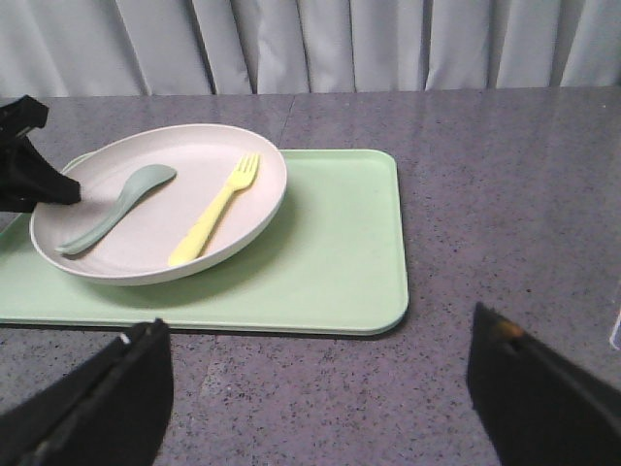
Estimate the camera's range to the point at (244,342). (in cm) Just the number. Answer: 34.7
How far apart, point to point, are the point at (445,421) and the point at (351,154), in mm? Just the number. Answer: 323
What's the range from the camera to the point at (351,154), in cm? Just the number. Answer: 54.4
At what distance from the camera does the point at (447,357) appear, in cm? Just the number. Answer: 32.7
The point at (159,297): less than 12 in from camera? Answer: No
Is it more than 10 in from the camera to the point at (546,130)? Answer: Yes
